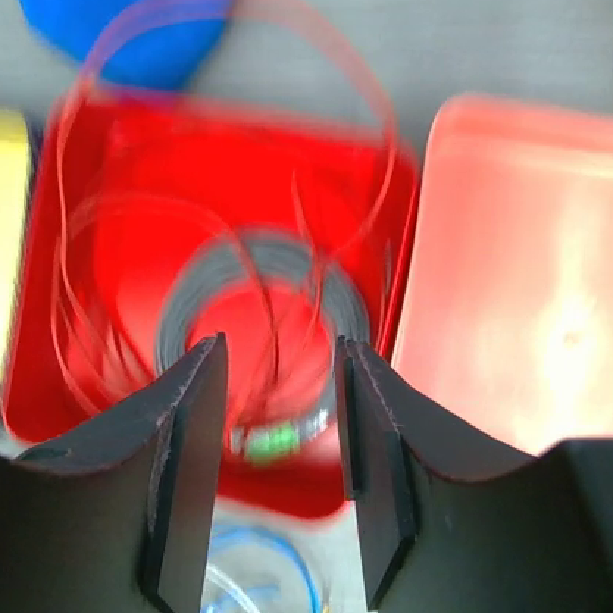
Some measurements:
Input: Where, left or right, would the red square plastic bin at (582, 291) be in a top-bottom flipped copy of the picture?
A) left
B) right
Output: B) right
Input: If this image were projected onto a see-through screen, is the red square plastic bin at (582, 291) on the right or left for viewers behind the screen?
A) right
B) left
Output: B) left
